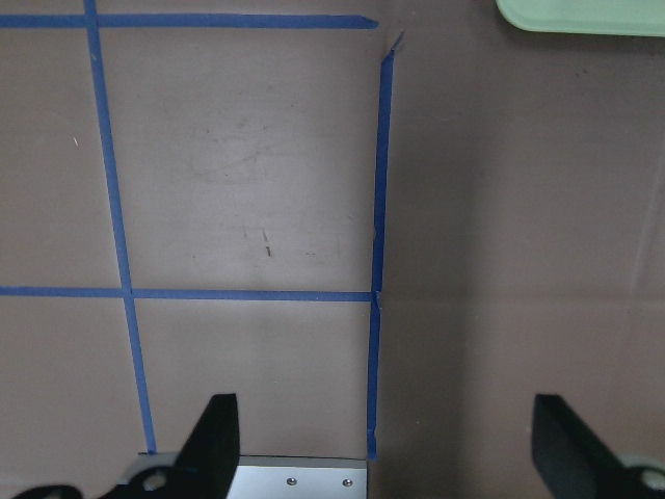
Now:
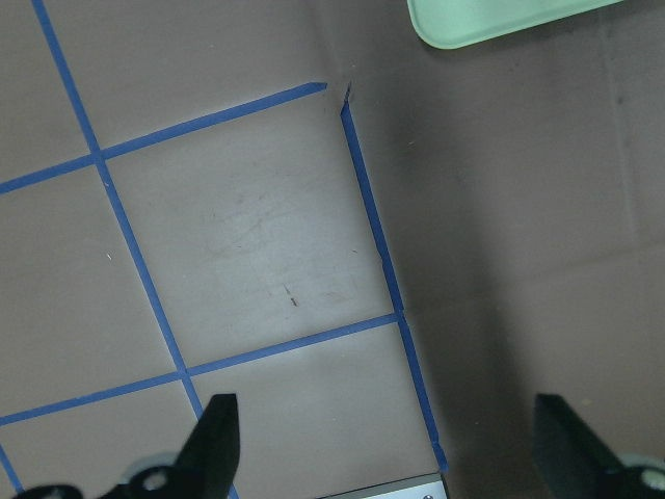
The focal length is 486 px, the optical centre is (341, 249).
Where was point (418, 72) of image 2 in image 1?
[480, 43]
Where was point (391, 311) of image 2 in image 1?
[367, 290]
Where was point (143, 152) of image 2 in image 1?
[147, 34]
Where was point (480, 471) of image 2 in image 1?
[404, 468]
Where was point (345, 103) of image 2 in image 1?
[391, 52]
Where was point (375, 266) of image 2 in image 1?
[366, 239]
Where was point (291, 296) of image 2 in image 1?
[267, 245]
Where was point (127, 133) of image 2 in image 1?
[133, 5]
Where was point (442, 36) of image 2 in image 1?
[519, 12]
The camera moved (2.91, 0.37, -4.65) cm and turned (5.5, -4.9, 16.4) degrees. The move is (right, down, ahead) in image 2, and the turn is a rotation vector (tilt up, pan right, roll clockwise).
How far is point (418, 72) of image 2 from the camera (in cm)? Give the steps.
Same point in image 1: (480, 43)
Lens distortion: small
Without the rotation = (480, 43) rotated by (-5.5, 4.9, -16.4) degrees = (462, 56)
Disparity in x = 462 − 418 = 44 px
Pixels from centre = 462 − 341 = 121 px
Depth = (focal length × move right − pixels from centre × move ahead) / disparity = (486 × 2.91 − 121 × (-4.65)) / 44 = (1414.26 − (-562.65)) / 44 = 1976.91 / 44 = 44.9 cm
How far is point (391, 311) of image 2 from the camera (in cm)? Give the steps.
Same point in image 1: (367, 290)
Lens distortion: small
Without the rotation = (367, 290) rotated by (-5.5, 4.9, -16.4) degrees = (427, 322)
Disparity in x = 427 − 391 = 36 px
Pixels from centre = 427 − 341 = 86 px
Depth = (focal length × move right − pixels from centre × move ahead) / disparity = (486 × 2.91 − 86 × (-4.65)) / 36 = (1414.26 − (-399.9)) / 36 = 1814.16 / 36 = 50.4 cm
